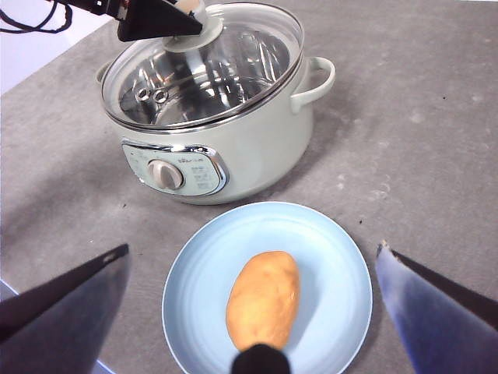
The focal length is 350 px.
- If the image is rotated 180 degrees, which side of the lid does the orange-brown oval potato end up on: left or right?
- Left.
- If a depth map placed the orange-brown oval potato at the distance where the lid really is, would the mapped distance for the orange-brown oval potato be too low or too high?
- Too high.
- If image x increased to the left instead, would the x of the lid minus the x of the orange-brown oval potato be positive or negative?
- Positive.
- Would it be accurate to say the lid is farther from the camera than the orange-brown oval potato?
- Yes.
